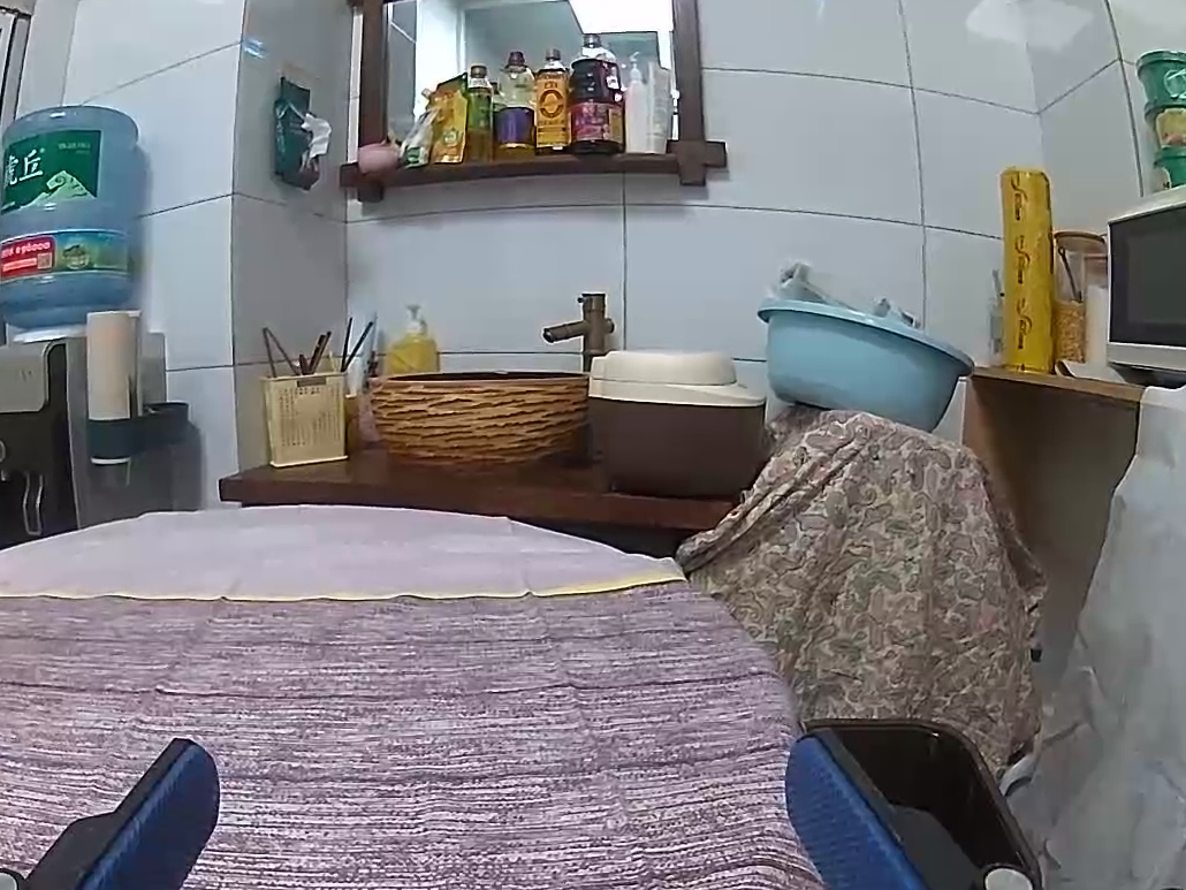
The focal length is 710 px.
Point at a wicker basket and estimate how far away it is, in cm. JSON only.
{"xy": [432, 418], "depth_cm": 100.9}
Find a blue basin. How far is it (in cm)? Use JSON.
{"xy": [829, 356], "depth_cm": 89.0}
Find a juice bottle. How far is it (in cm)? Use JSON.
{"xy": [554, 81], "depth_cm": 113.5}
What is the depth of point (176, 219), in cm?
106.5
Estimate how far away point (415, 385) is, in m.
1.008
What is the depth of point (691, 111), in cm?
113.4
